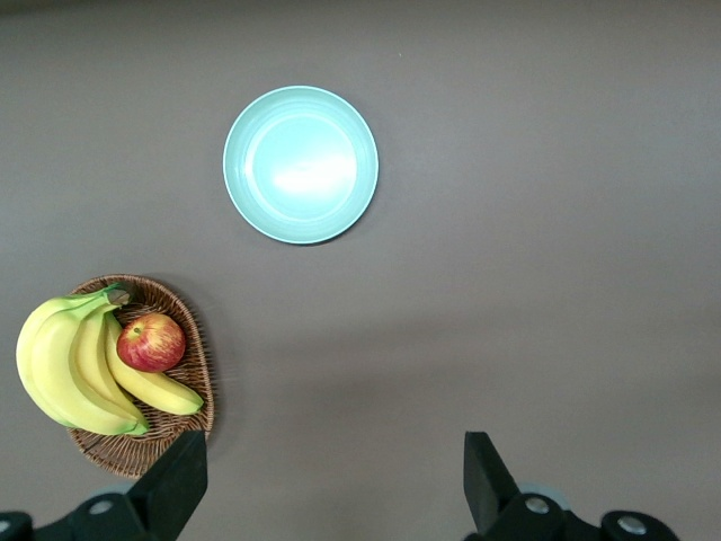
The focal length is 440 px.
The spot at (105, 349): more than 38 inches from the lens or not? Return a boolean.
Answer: false
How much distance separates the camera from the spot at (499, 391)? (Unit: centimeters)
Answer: 60 centimeters, roughly.
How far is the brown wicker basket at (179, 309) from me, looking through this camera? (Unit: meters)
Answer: About 0.57 meters.
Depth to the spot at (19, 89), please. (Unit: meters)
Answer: That's 0.57 meters.
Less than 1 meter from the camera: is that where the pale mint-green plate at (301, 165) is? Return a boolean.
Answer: true
